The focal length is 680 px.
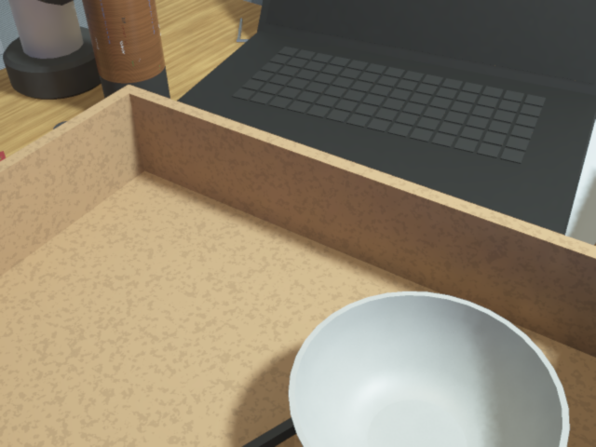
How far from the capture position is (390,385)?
15.19 inches

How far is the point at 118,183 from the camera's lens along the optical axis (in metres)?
0.537

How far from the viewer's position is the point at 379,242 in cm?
45.3

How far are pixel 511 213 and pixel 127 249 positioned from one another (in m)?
0.278

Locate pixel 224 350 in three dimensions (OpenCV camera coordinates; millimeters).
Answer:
(-45, 78, 414)

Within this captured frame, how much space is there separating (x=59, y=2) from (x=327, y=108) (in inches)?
10.16

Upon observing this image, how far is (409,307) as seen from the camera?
0.384 m

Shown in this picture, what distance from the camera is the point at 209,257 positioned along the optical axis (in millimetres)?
478

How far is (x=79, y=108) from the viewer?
643 mm

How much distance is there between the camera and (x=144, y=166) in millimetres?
555

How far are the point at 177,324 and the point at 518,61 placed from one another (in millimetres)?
413

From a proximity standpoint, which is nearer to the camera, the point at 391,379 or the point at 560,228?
the point at 391,379

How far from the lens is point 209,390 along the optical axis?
39.2 centimetres

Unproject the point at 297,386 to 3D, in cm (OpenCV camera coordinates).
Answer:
(0.0, 8.2, 33.9)

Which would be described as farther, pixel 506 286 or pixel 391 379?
pixel 506 286

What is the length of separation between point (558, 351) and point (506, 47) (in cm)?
33.8

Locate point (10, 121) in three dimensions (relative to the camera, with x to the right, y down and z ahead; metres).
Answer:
(-0.265, -0.094, 0.627)

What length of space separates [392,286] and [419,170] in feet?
0.396

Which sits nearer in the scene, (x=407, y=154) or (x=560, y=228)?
(x=560, y=228)

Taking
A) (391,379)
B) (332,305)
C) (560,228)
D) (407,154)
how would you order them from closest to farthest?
(391,379) < (332,305) < (560,228) < (407,154)

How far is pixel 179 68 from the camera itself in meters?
0.701

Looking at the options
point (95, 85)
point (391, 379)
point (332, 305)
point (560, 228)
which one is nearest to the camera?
point (391, 379)

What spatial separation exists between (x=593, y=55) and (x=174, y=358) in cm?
46.2
